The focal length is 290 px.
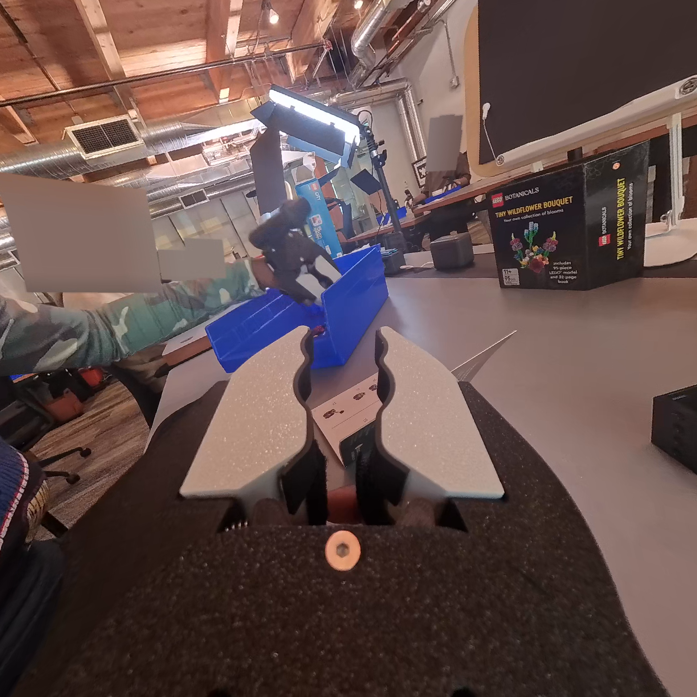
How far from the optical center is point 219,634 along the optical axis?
1.61 inches

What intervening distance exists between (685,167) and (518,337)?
10.228ft

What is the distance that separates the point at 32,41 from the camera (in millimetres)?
2772

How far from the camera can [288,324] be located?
59.8 cm

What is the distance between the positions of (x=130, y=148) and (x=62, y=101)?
894 mm

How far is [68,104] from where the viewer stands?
11.449 ft

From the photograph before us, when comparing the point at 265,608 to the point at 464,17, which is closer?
the point at 265,608

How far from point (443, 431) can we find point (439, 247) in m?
0.597

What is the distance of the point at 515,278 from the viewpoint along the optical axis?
40.3 cm

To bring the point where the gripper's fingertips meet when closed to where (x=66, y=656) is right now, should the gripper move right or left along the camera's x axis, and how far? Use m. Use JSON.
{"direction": "left", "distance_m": 0.038}

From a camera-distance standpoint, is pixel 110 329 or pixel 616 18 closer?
pixel 616 18

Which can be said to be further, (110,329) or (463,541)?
(110,329)

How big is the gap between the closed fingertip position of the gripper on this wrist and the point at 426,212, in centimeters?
261.4

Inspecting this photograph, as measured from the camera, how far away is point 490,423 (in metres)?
0.080

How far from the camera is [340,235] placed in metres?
4.468

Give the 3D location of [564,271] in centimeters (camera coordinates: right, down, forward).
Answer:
(25.6, -9.1, 34.7)

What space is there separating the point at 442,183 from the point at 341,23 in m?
3.302

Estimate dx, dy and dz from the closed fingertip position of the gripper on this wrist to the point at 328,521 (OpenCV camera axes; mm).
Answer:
(-12, 123, 49)

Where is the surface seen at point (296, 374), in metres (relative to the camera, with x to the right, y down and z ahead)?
(-0.017, 0.009, 0.097)

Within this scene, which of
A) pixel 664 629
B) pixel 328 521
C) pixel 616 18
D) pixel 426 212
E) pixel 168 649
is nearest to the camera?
pixel 168 649

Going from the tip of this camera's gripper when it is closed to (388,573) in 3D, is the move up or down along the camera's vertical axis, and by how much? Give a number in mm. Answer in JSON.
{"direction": "down", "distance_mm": 44}

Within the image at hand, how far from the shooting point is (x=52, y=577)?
0.222 meters

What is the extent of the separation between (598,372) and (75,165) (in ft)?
16.852

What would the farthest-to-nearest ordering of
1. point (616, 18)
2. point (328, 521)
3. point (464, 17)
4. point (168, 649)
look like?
point (464, 17)
point (616, 18)
point (328, 521)
point (168, 649)

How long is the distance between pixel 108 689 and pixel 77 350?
518 mm

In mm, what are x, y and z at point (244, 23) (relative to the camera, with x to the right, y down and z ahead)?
(-1268, -3958, 3564)

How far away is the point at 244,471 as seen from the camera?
67mm
